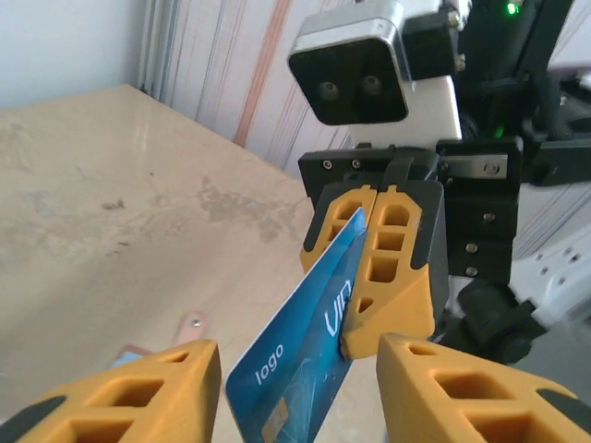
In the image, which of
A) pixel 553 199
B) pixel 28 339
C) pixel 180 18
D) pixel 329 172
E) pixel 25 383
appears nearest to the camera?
pixel 329 172

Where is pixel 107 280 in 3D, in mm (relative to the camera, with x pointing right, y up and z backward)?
(-208, -69, -404)

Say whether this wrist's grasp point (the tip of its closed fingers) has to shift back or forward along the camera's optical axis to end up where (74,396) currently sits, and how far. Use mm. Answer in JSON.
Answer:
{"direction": "back", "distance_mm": 30}

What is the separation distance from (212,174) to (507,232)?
0.537 meters

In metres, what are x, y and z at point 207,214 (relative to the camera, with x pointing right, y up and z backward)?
(-0.129, 0.007, -0.551)

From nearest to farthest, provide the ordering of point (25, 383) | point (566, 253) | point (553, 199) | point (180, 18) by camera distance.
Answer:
point (25, 383), point (566, 253), point (553, 199), point (180, 18)

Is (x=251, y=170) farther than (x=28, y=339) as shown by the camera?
Yes

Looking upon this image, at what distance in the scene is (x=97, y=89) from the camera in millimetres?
719

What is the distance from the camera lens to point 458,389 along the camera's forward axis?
7.1cm

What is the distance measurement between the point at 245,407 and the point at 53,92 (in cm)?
81.6

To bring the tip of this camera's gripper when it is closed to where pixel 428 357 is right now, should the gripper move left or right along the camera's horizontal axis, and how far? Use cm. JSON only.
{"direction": "right", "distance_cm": 2.8}

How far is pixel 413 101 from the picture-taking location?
14.9cm

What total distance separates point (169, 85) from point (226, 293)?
0.587 metres

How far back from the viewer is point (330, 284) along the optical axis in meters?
0.120

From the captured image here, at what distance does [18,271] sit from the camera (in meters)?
0.373

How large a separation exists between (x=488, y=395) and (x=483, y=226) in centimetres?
11.3

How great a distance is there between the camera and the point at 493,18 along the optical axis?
17.4cm

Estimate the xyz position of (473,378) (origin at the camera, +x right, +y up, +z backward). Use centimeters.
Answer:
(3.6, -3.1, -7.0)

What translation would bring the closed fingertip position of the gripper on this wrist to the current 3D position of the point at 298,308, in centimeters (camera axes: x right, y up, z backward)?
(0.1, 0.8, -1.2)

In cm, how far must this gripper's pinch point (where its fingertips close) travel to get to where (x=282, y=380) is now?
1.1

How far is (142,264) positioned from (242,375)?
39.1 cm

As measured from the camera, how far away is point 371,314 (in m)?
0.123

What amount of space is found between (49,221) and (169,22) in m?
0.526

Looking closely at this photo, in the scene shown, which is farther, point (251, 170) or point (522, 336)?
point (251, 170)

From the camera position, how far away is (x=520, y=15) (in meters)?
0.171

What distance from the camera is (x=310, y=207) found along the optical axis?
26.48 inches

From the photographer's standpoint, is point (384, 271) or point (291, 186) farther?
point (291, 186)
